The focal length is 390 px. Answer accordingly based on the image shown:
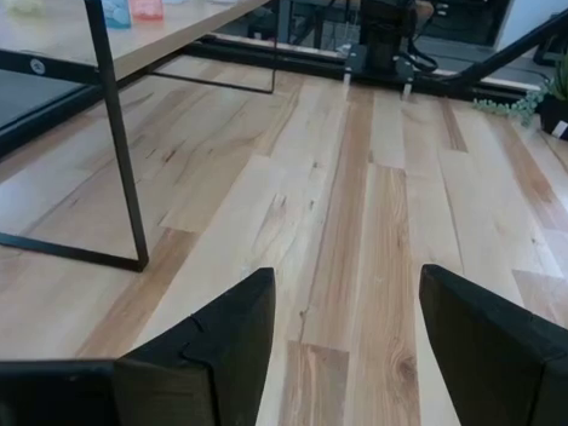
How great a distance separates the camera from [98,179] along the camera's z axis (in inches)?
15.25

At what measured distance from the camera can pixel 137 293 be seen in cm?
27.8

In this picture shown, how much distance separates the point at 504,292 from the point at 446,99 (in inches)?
18.12

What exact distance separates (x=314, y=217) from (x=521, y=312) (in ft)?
0.96

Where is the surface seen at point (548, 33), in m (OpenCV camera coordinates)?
(0.423, -0.289, 0.597)

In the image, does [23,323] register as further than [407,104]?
No

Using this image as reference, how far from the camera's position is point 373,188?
413 mm

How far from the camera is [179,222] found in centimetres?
34.4

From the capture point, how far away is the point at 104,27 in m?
0.20

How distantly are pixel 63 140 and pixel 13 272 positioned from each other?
0.672 feet

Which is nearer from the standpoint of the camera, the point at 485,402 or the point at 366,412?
the point at 485,402

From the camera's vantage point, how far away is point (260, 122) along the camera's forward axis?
0.53 meters

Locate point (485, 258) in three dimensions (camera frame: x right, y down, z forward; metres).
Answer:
(0.177, 0.040, 0.333)

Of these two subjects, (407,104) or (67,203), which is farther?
(407,104)

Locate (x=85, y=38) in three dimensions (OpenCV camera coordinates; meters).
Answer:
(-0.120, -0.106, 0.246)

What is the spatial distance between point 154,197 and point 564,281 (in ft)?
1.21

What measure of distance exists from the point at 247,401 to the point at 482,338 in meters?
0.05

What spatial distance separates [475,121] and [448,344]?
23.71 inches

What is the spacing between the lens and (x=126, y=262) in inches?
11.83

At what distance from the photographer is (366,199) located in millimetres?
396

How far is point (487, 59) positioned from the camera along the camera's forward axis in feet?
2.11

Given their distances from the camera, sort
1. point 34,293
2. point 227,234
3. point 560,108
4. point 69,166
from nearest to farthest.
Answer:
point 34,293 < point 227,234 < point 69,166 < point 560,108

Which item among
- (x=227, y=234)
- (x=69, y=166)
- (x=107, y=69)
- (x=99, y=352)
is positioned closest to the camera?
(x=107, y=69)
